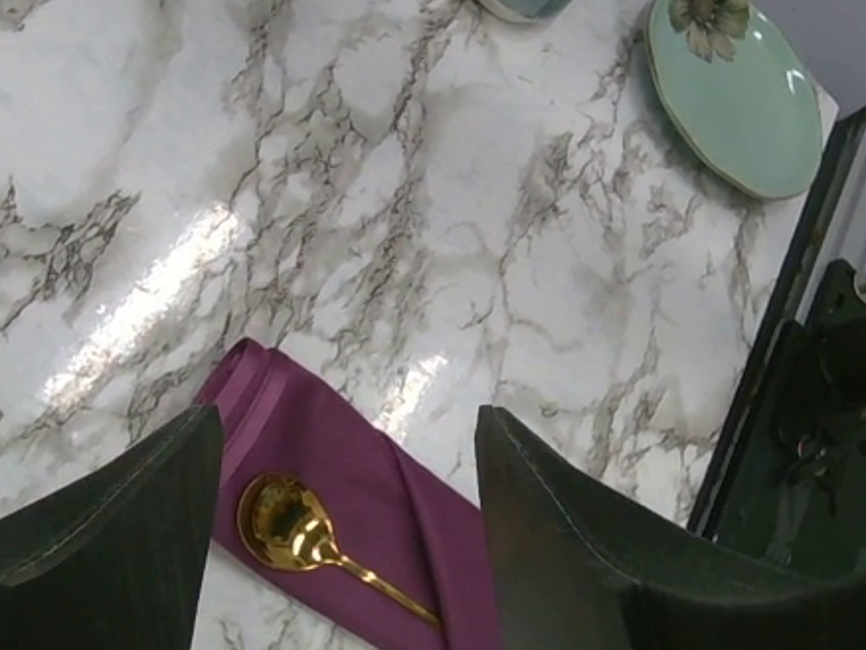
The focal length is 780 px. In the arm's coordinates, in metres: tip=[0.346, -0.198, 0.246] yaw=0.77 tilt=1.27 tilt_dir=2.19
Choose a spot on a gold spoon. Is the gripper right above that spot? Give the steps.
Gold spoon: pixel (283, 522)
Where the gripper would land: (134, 531)
Gap right in the image: about 0.059 m
Gap up in the image: about 0.003 m
Image right, in the arm's axes = (cos(yaw), sin(yaw)) = (cos(0.77), sin(0.77)) = (0.718, 0.696)
Image up, in the arm's axes = (-sin(yaw), cos(yaw)) = (-0.696, 0.718)
Move = gap right * image right + gap up * image up = 0.059 * (0.718, 0.696) + 0.003 * (-0.696, 0.718) = (0.040, 0.043) m
Goal = tip + move = (0.346, -0.198) + (0.040, 0.043) = (0.386, -0.155) m
Length of the move = sqrt(0.040^2 + 0.043^2) = 0.059 m
Lined up (within 0.02 m)? 0.059 >= 0.02, so no
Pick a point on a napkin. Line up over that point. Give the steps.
Napkin: pixel (402, 522)
Where the gripper would land: (134, 531)
Gap right in the image: about 0.126 m
Gap up in the image: about 0.008 m
Image right, in the arm's axes = (cos(yaw), sin(yaw)) = (cos(0.77), sin(0.77)) = (0.718, 0.696)
Image up, in the arm's axes = (-sin(yaw), cos(yaw)) = (-0.696, 0.718)
Move = gap right * image right + gap up * image up = 0.126 * (0.718, 0.696) + 0.008 * (-0.696, 0.718) = (0.085, 0.093) m
Goal = tip + move = (0.346, -0.198) + (0.085, 0.093) = (0.431, -0.105) m
Length of the move = sqrt(0.085^2 + 0.093^2) = 0.126 m
Lined up before moving (within 0.02 m)? 0.126 >= 0.02, so no
